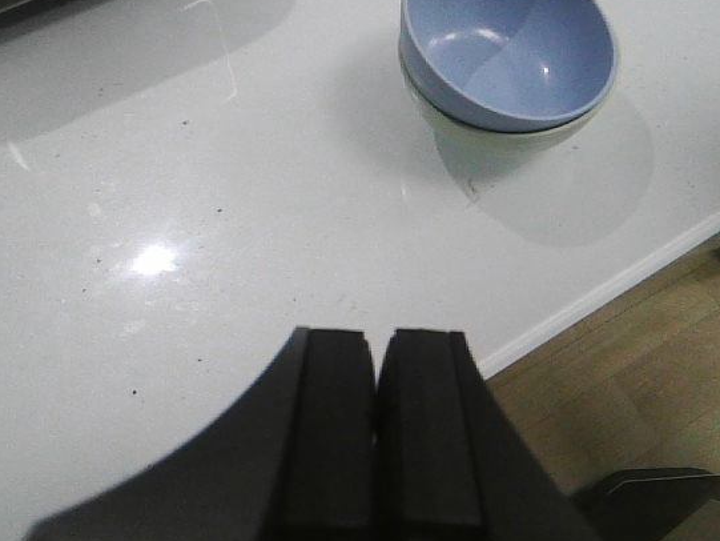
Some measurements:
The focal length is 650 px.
estimated 3D distance, the point at (88, 156) to the point at (40, 44): 0.113 m.
farther item, the point at (594, 228) vs the point at (394, 491): The point at (594, 228).
depth at the point at (237, 81): 0.459 m.
depth reading for the point at (40, 44): 0.482 m.
depth at the point at (52, 252): 0.412 m.
3D distance between the point at (52, 252) and the point at (237, 81): 0.166 m.
the point at (485, 440) distance from lens: 0.086 m.
the point at (88, 156) z-depth: 0.440 m.
